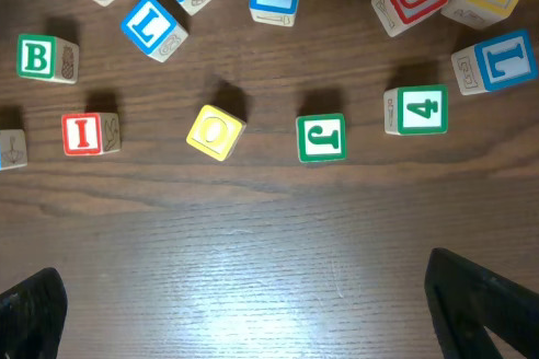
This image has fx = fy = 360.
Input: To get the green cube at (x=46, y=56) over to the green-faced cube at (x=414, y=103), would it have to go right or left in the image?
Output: right
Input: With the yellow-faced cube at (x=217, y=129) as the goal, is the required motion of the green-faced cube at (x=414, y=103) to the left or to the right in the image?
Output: left
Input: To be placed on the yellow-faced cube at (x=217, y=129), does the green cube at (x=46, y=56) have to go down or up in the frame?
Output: down
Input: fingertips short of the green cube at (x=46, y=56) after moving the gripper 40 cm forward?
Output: no
